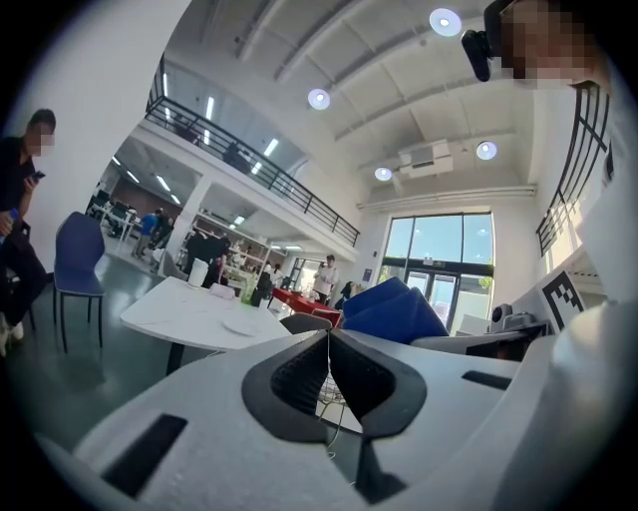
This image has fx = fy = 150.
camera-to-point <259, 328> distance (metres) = 0.7
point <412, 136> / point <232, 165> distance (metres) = 5.4
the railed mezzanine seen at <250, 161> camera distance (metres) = 3.7
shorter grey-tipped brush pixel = no shorter grey-tipped brush visible
